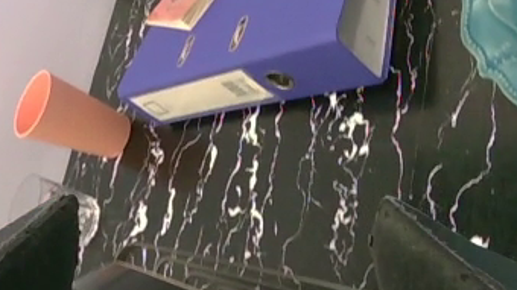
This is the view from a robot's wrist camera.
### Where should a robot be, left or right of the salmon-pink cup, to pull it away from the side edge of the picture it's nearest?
right

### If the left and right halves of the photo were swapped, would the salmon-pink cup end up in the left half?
no

